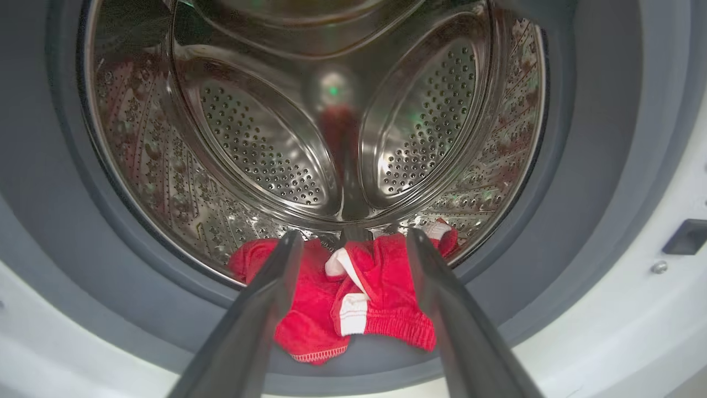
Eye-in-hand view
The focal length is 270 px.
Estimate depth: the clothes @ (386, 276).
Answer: around 0.206 meters
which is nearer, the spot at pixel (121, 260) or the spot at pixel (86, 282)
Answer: the spot at pixel (86, 282)
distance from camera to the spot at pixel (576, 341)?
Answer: around 0.180 meters
